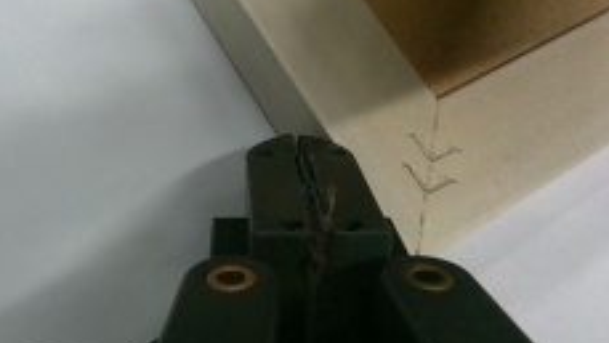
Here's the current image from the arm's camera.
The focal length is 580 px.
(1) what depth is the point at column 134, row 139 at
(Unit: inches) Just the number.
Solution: 5.4
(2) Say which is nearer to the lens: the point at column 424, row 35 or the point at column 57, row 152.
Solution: point at column 57, row 152
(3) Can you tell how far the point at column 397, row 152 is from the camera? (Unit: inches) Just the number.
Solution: 4.5
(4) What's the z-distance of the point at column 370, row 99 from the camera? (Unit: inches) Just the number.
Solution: 4.6
